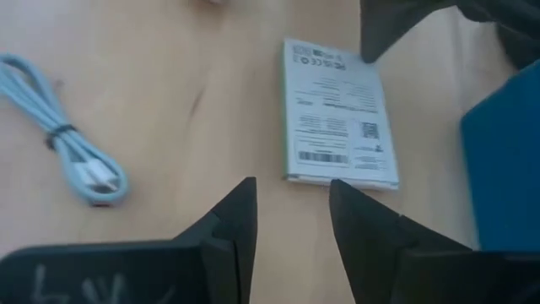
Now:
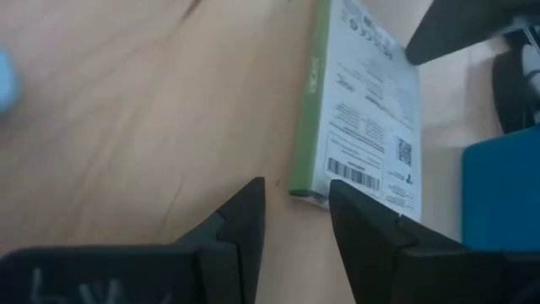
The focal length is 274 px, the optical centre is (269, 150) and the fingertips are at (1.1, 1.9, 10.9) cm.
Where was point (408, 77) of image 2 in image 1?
[366, 74]
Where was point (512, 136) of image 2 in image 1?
[499, 95]
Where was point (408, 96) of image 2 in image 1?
[368, 89]
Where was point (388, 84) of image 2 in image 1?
[344, 88]
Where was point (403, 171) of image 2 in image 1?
[371, 144]
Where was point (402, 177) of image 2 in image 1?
[370, 149]
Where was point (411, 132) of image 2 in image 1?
[375, 114]
